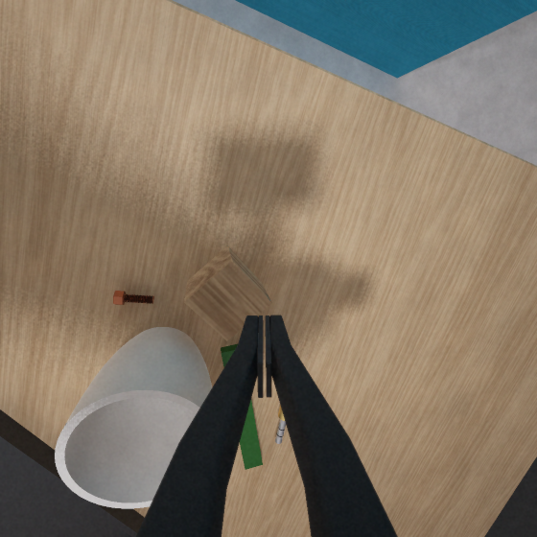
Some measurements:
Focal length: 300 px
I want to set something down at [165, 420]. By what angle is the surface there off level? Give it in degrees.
80°
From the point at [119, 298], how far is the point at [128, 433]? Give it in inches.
3.6 in
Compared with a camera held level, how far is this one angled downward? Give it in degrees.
69°
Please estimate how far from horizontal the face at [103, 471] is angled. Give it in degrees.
88°
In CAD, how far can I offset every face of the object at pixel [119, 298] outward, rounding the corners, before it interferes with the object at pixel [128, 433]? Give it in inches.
0.8 in
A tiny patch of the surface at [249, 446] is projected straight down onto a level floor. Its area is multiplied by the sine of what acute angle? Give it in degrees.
90°
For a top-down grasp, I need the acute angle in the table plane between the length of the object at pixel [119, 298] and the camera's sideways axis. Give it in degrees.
9°
